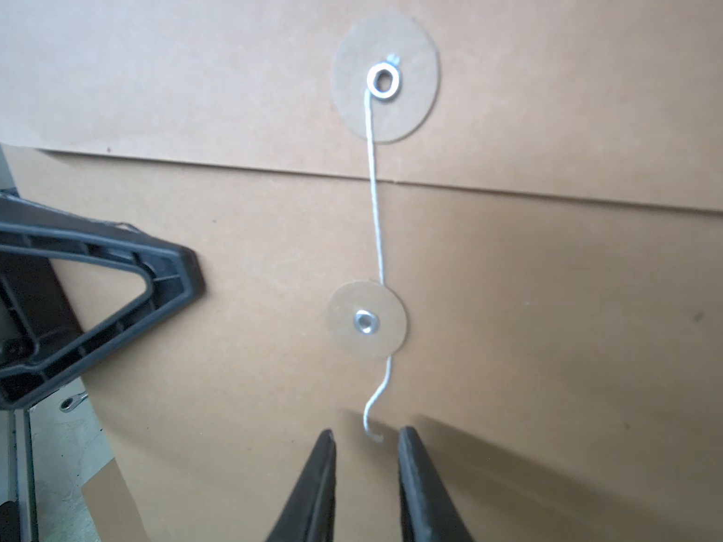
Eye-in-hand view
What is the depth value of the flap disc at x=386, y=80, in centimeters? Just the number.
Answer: 6.5
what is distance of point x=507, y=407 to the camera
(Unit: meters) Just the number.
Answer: 0.085
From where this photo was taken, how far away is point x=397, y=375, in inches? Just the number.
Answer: 3.7
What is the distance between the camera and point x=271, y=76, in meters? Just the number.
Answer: 0.071
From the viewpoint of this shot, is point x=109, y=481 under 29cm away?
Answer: no
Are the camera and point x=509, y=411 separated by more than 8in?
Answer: no
